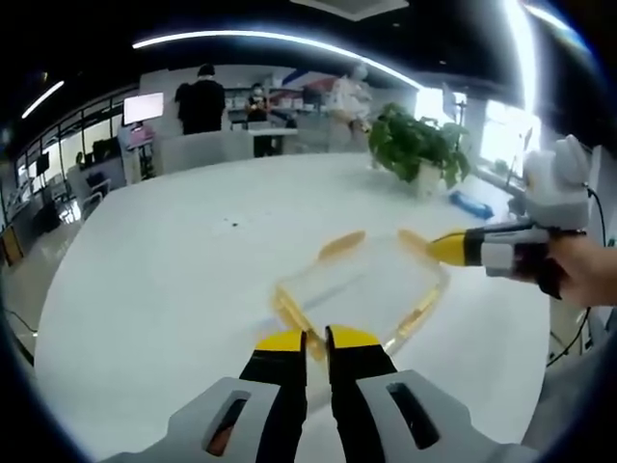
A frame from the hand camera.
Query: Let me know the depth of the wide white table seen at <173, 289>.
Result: 0.225m.
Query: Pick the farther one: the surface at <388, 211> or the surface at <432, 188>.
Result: The surface at <432, 188>.
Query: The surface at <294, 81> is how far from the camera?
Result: 3.664m.
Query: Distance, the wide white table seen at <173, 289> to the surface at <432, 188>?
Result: 0.714m.
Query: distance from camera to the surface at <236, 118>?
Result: 3.484m.
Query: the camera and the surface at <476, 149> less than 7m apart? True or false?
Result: True.
